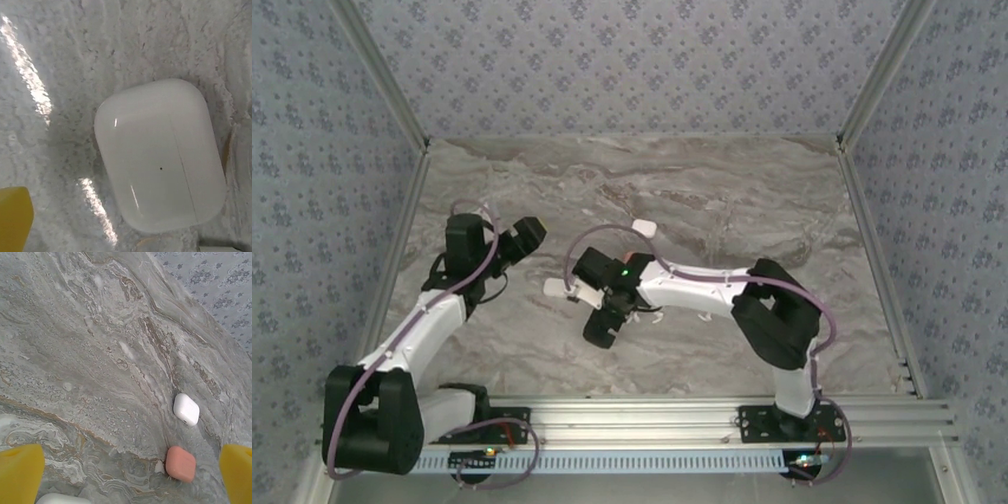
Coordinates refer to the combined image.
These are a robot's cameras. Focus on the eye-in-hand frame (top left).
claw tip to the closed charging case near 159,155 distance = 0.016 m.
